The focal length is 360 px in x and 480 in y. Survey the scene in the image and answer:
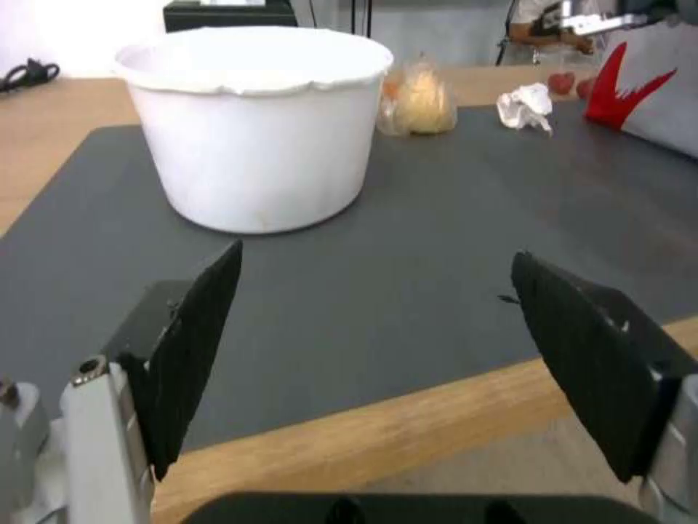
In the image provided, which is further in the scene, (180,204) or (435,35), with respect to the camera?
(435,35)

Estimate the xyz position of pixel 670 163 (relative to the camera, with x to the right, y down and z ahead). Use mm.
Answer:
(385, -90, 420)

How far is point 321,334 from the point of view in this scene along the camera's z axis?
0.697 ft

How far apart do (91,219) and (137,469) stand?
281mm

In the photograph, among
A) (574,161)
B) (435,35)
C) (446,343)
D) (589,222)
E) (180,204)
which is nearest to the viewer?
(446,343)

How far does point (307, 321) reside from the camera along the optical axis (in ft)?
0.720

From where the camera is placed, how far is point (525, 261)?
12.2 cm

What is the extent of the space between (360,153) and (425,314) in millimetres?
121

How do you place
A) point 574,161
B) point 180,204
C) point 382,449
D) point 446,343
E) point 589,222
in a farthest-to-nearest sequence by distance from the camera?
1. point 574,161
2. point 589,222
3. point 180,204
4. point 446,343
5. point 382,449

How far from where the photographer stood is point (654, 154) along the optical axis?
0.438 metres

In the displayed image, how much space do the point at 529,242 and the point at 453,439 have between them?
0.164m

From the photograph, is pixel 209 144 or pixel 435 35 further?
pixel 435 35

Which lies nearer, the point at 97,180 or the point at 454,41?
the point at 97,180

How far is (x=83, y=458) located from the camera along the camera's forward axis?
0.062m

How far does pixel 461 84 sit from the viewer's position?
0.686m

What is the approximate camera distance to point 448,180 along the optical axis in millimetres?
365

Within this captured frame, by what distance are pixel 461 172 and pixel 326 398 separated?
0.884 ft

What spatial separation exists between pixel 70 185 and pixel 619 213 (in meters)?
0.518

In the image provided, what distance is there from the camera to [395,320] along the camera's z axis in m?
0.222

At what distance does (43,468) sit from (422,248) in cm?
24.3

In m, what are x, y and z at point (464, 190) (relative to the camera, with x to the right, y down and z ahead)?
(0.114, -0.055, 0.350)

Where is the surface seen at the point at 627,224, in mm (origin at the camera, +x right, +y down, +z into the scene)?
(250, -27, 315)

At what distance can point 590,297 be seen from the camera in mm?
94
